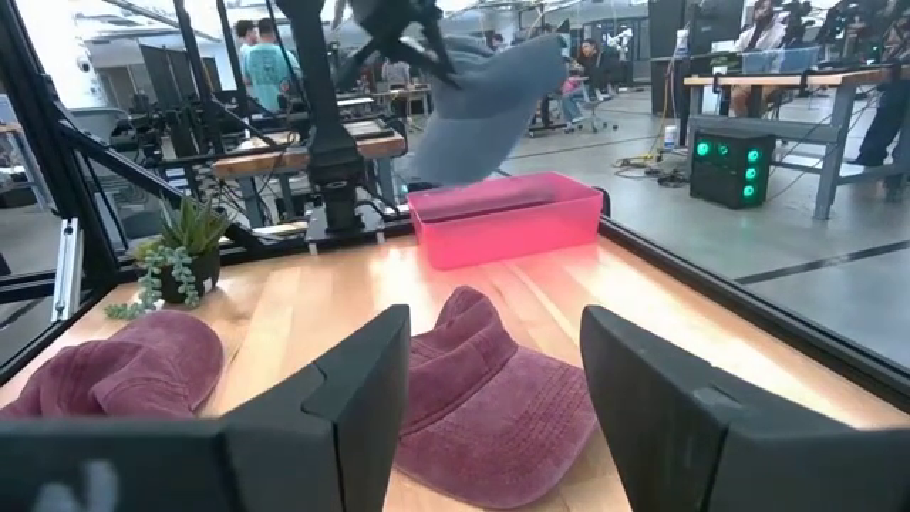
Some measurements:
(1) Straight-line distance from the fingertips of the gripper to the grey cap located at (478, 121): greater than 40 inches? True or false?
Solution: False
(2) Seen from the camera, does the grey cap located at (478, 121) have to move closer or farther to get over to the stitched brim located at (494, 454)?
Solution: Closer
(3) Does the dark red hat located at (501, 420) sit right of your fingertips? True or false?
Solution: True
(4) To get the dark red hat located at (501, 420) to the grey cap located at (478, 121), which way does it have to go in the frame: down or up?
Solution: Up
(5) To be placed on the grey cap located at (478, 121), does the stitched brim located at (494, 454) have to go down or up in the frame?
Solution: Up
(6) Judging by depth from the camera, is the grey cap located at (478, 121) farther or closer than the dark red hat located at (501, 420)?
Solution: Farther
